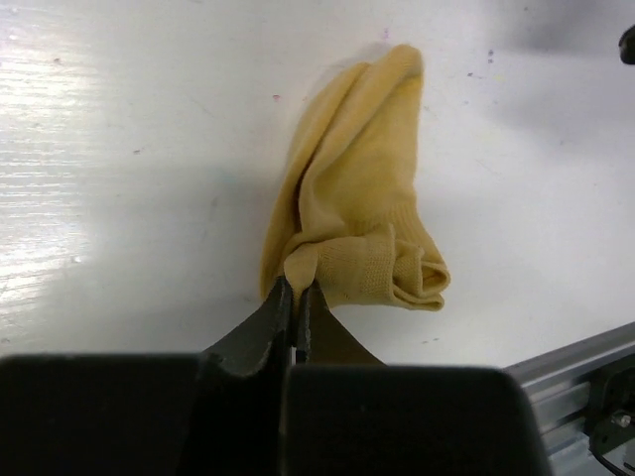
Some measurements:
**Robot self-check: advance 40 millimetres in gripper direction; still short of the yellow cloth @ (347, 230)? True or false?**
False

